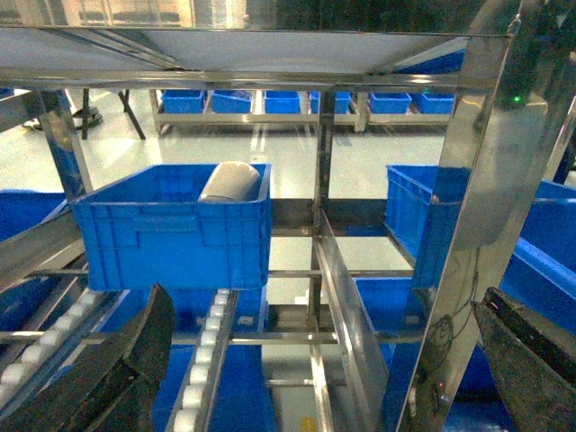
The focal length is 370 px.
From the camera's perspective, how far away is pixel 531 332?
0.266 ft

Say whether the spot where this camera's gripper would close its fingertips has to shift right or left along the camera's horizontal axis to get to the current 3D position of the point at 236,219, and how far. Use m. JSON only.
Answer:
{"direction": "left", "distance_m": 0.111}

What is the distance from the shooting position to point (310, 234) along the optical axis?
1.043 meters

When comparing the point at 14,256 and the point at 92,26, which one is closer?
the point at 92,26

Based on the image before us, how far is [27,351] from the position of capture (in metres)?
0.500

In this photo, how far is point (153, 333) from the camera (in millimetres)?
86

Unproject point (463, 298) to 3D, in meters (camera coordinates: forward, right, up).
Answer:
(0.225, 0.102, -0.046)

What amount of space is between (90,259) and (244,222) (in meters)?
0.276

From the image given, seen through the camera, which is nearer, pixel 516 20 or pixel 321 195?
pixel 516 20

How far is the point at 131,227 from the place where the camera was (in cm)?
59.9

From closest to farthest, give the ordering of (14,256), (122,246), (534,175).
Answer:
(534,175)
(122,246)
(14,256)

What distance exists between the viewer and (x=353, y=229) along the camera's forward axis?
3.546ft

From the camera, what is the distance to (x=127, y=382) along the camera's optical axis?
7.8 centimetres

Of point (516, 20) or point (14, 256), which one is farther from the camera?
point (14, 256)

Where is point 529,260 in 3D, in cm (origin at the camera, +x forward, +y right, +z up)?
(40.7, 25.9, -4.1)

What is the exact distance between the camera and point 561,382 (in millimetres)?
70

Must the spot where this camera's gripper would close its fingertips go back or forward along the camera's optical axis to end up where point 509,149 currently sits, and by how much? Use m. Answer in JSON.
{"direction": "forward", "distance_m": 0.078}

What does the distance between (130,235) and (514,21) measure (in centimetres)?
59.5

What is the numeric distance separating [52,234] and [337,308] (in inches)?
28.51

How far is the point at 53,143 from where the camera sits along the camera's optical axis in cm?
92.6

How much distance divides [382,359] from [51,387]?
46.2cm

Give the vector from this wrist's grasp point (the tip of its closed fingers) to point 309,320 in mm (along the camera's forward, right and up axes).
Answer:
(1155, 28, -313)

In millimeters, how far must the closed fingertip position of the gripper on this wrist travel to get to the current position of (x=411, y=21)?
122

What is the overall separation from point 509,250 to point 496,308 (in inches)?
5.44

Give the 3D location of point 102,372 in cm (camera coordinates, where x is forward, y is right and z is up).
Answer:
(7.1, -3.9, -3.0)

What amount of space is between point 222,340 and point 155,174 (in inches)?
23.91

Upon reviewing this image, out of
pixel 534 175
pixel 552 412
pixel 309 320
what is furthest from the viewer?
pixel 309 320
